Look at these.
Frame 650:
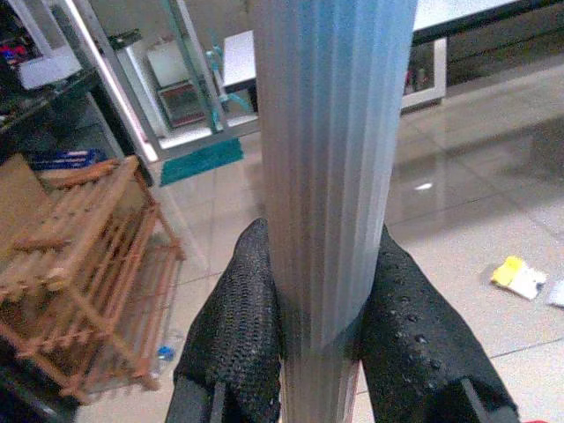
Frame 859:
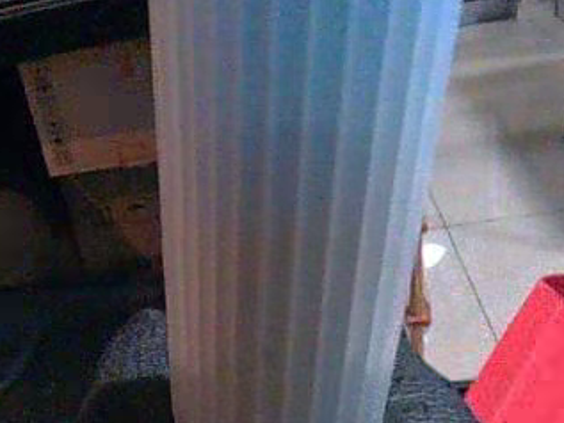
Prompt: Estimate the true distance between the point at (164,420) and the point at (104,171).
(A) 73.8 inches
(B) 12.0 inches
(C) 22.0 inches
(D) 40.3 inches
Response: D

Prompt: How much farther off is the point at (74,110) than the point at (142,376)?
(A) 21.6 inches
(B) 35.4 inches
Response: B

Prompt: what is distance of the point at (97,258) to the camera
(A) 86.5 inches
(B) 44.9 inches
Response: B

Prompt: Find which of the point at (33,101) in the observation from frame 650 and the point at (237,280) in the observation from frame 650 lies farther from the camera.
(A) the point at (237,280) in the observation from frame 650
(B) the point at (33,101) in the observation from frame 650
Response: B

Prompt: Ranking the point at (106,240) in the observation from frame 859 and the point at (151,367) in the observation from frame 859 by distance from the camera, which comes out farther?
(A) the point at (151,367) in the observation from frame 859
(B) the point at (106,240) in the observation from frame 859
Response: B

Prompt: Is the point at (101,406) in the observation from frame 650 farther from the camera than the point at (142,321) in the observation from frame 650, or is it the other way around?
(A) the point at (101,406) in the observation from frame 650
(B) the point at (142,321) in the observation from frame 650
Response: B

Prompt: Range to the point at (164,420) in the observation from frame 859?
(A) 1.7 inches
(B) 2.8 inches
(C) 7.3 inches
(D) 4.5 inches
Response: B

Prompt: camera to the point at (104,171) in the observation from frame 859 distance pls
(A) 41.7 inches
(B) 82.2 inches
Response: A

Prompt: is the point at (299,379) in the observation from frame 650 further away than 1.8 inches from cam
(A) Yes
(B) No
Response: A

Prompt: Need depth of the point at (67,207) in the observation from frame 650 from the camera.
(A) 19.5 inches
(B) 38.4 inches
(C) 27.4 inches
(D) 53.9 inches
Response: B

